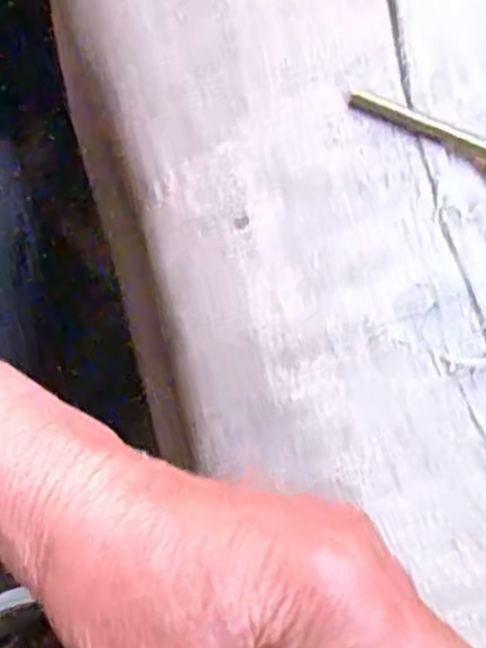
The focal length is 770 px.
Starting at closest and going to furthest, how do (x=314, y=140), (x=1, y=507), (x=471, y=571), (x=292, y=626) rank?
(x=292, y=626)
(x=1, y=507)
(x=471, y=571)
(x=314, y=140)

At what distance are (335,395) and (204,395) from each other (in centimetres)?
4.6

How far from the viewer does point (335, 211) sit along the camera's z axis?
294mm

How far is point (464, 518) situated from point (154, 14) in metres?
0.23

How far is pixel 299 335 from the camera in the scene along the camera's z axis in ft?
0.92

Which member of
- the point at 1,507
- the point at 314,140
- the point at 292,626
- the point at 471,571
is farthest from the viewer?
the point at 314,140

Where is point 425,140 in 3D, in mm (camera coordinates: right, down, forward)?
(73, -74, 314)

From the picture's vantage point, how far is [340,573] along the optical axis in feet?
0.59

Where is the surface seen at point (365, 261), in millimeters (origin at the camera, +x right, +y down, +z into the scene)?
(45, -23, 290)

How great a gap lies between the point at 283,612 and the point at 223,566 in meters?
0.02

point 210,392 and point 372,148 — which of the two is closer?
point 210,392

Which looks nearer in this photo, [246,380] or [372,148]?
[246,380]

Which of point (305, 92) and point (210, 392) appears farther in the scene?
point (305, 92)

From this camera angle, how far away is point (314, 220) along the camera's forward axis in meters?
0.29

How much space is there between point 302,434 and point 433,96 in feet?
0.50

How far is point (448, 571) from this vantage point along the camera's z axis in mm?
262

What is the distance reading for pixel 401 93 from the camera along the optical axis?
0.32 metres

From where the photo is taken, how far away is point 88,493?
20.0 centimetres

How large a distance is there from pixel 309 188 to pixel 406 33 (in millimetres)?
86

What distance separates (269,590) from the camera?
0.587ft

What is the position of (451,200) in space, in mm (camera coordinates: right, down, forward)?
(81, -48, 305)

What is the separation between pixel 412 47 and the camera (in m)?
0.32

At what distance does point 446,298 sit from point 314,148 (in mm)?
77
